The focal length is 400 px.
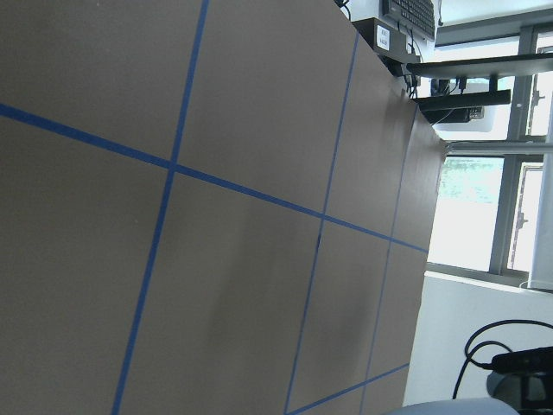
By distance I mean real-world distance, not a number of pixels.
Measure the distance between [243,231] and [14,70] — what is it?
354 mm

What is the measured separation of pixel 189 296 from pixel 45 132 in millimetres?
270

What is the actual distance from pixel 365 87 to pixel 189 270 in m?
0.587

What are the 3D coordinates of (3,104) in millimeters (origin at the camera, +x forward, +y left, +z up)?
(345, 236, 91)

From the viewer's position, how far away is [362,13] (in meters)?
1.062

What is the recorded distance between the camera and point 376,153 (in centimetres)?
96.4

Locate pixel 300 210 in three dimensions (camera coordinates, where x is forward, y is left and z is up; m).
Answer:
(0.732, -0.043, -0.002)

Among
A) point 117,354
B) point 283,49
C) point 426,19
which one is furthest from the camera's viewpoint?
point 426,19

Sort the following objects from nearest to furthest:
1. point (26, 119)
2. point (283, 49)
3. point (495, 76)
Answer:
1. point (26, 119)
2. point (283, 49)
3. point (495, 76)

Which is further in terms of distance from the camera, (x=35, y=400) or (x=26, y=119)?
(x=35, y=400)

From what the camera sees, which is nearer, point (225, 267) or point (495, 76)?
point (225, 267)

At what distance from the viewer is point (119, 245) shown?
17.64 inches

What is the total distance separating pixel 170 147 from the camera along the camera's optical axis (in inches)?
19.31

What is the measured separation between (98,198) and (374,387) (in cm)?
98.3

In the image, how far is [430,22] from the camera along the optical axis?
4.572ft

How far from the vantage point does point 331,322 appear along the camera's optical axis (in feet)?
2.874

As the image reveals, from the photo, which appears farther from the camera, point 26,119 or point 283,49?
point 283,49

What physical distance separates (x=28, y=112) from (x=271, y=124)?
14.04 inches

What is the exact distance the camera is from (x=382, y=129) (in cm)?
97.7

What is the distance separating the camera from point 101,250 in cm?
43.1

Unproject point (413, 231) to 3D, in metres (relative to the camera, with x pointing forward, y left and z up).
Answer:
(1.249, -0.426, -0.069)

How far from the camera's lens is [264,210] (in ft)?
2.128

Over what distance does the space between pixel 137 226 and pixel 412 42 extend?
1120mm
